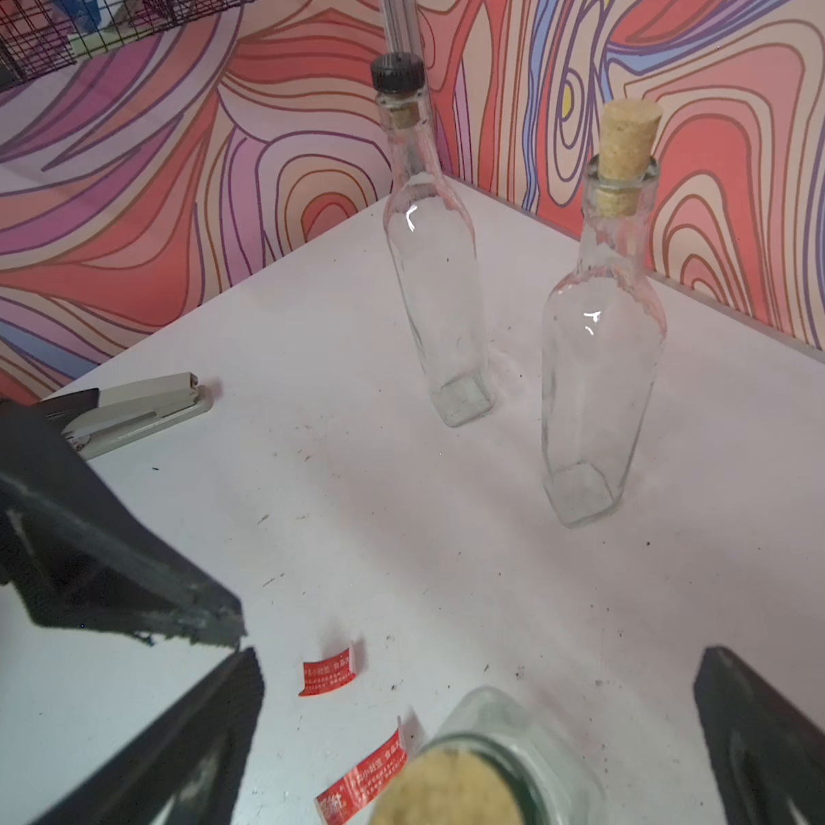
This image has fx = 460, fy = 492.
How much more must the gripper move forward for its fingers to be level with the label at (346,797)?
Answer:
96 millimetres
Am I, at my fingertips, closer than 500 millimetres to the bottle at (429,227)?
Answer:
yes
To get my fingers lined up with the label at (346,797), which way and how far do I move sideways?
Answer:
left by 86 millimetres
For the hand to aim right at the label at (346,797), up or down according to its camera?
Answer:
down
